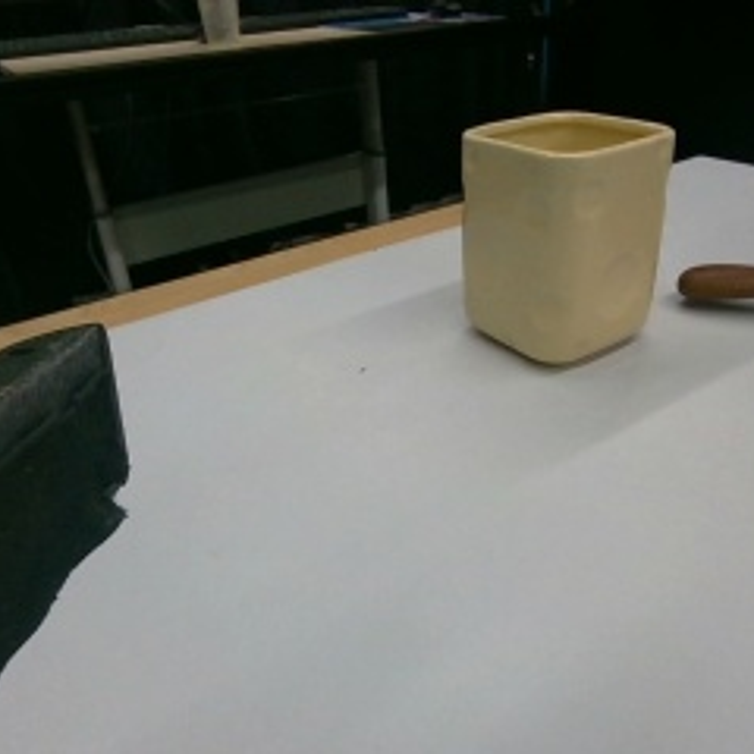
Question: To grasp the cup at pixel [563, 171], what opening width is needed? Tell me briefly.
Answer: Side to side, the width of the cup at pixel [563, 171] is about 97 mm.

Question: How far away does the cup at pixel [563, 171] sit from the point where this was shot? Tell me briefly.
Answer: The cup at pixel [563, 171] appears at a camera distance of 295 mm.

